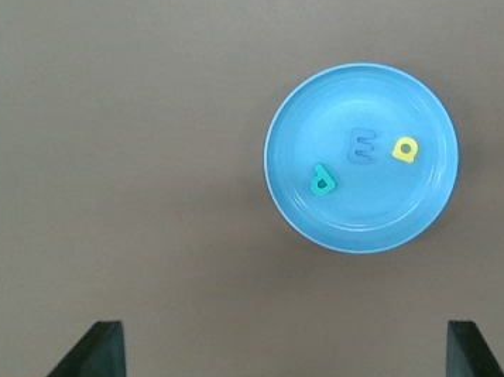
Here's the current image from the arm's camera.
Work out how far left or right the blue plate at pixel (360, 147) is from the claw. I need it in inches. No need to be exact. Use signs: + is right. 2
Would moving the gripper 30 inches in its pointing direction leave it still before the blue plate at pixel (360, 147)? No
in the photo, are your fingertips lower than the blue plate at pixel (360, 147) Yes
